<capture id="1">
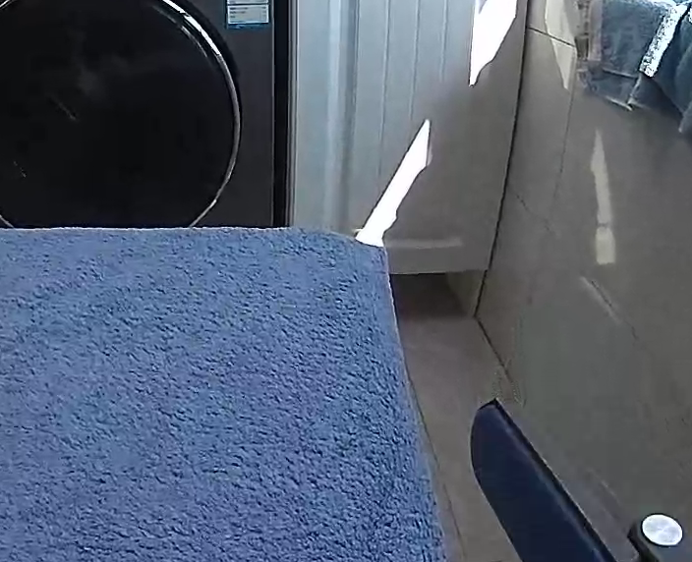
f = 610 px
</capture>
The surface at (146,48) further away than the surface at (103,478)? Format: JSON {"value": true}
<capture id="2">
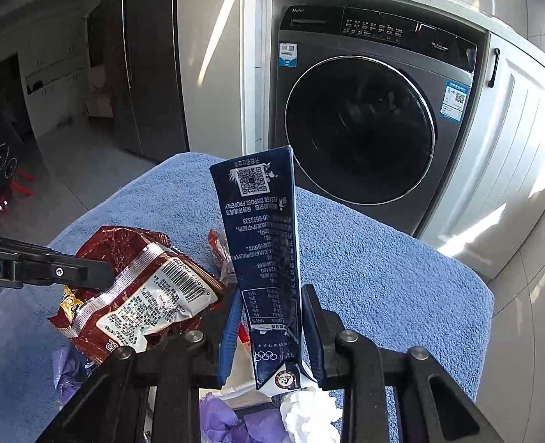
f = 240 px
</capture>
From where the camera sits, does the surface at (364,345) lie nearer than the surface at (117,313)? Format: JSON {"value": true}
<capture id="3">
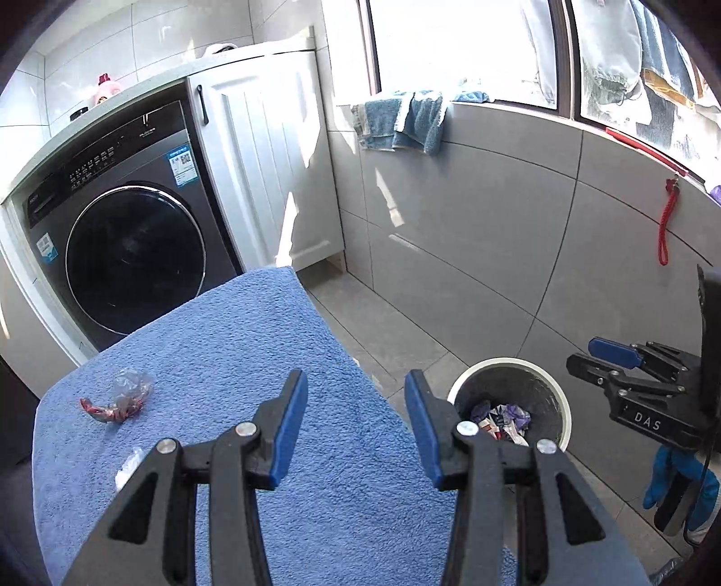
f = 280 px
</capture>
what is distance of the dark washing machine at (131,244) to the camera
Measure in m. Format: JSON {"value_m": 0.567}
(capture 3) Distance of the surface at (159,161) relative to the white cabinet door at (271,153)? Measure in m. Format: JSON {"value_m": 0.346}
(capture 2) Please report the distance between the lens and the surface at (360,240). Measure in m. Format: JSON {"value_m": 0.285}
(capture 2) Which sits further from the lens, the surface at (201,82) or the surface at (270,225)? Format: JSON {"value": "surface at (201,82)"}
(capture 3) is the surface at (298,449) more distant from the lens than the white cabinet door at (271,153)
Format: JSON {"value": false}
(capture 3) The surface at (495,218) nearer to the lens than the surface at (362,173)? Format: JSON {"value": true}
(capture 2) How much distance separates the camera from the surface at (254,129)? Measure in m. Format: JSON {"value_m": 0.851}
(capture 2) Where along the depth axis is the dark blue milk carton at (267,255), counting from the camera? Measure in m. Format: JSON {"value_m": 0.098}
